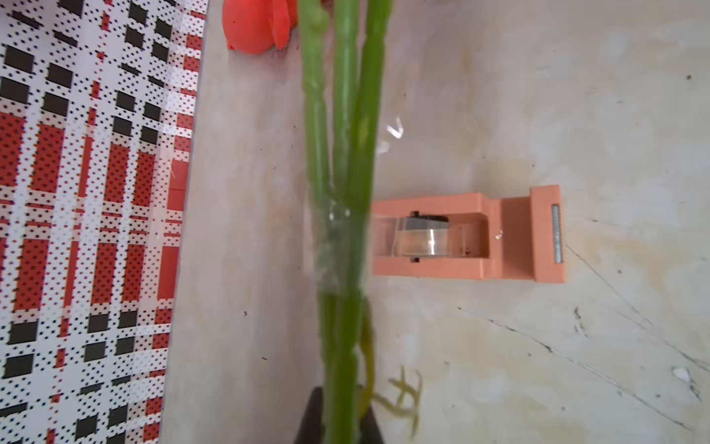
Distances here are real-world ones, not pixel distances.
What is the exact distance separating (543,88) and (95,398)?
0.535 metres

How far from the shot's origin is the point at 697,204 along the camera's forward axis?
7.03 inches

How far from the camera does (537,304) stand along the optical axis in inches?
8.28

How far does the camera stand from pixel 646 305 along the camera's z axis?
0.608 feet

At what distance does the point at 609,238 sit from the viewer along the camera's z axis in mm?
195

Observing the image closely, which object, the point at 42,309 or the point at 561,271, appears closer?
the point at 561,271

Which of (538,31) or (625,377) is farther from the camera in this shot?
(538,31)

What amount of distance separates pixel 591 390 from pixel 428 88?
0.686 feet

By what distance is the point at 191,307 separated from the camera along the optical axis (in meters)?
0.395

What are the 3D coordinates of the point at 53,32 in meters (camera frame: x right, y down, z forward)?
(-0.324, -0.190, 0.334)

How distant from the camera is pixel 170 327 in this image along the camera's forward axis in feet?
1.481

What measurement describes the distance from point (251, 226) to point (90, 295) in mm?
213

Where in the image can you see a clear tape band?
(339,246)

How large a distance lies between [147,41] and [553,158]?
1.593 ft

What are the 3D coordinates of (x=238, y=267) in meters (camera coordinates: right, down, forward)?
(-0.128, 0.046, 0.357)

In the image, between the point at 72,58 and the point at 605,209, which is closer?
the point at 605,209

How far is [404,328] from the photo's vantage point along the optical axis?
0.253 m

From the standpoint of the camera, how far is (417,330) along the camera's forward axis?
24.7 centimetres
